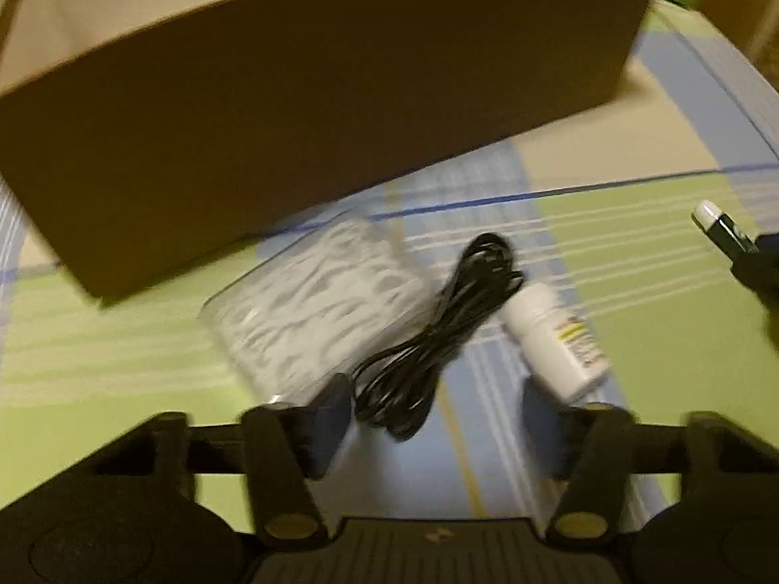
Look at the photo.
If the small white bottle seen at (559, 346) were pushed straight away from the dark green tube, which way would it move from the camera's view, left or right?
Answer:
Left
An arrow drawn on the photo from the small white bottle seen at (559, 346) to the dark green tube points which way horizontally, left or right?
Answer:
Right
